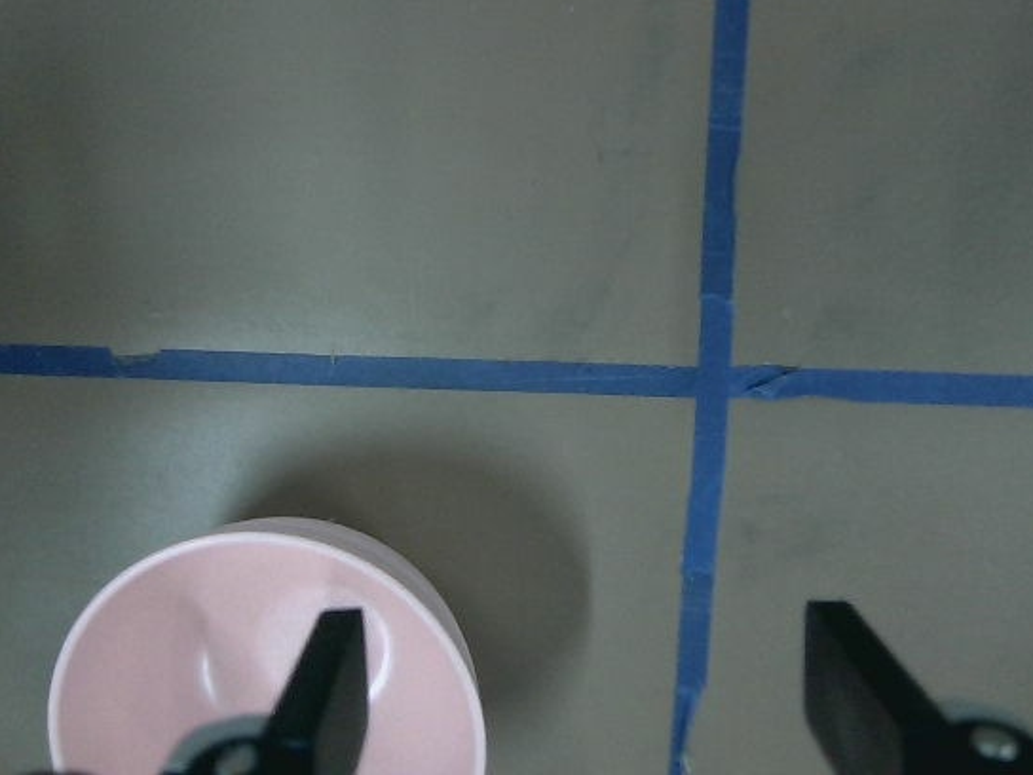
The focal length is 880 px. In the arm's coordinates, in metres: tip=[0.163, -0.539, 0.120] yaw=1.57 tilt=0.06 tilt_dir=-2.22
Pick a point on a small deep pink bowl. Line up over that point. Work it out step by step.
Small deep pink bowl: pixel (190, 642)
Where the gripper would land: (575, 479)
Offset right in the picture ≈ -0.123 m
Offset up in the picture ≈ -0.050 m
Picture right, in the arm's axes = (cos(yaw), sin(yaw)) = (cos(1.57), sin(1.57)) = (0.001, 1.000)
Picture up, in the arm's axes = (-sin(yaw), cos(yaw)) = (-1.000, 0.001)
Move = offset right × picture right + offset up × picture up = -0.123 × (0.001, 1.000) + (-0.050) × (-1.000, 0.001) = (0.050, -0.123) m
New position = tip + move = (0.163, -0.539) + (0.050, -0.123) = (0.213, -0.662) m
Length of the move = √(0.050² + (-0.123)²) = 0.133 m
Lined up before moving (within 0.02 m)? 0.133 ≥ 0.02, so no
